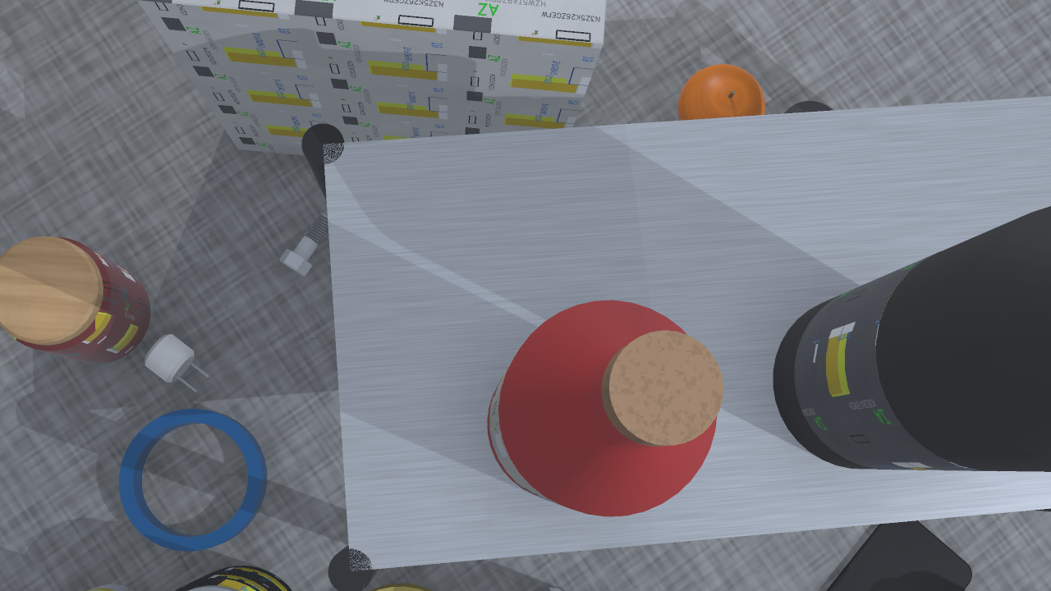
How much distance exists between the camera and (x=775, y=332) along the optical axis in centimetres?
63.5

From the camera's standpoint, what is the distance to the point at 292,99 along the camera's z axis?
753 millimetres

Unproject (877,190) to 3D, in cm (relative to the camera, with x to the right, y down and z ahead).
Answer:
(18.3, -5.5, 64.8)

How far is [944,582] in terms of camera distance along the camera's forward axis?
87.1 centimetres

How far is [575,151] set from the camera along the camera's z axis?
641 millimetres

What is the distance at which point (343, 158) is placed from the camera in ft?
2.079

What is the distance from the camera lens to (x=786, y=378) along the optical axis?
0.606 metres

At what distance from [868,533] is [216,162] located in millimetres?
532

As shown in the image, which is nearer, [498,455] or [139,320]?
[498,455]

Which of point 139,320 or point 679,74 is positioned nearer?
point 139,320

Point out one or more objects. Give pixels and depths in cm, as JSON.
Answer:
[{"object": "bolt", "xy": [305, 247], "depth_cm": 86.9}, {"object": "plug", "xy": [171, 359], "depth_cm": 84.2}]

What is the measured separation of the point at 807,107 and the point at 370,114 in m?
0.326

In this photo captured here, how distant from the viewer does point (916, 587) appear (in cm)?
87.0

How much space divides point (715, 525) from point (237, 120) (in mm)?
409

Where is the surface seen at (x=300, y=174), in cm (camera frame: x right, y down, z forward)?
(-16.0, -8.6, 89.1)

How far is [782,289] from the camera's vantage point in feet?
2.093

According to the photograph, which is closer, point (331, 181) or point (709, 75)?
point (331, 181)

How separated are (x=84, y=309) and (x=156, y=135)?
0.190 m
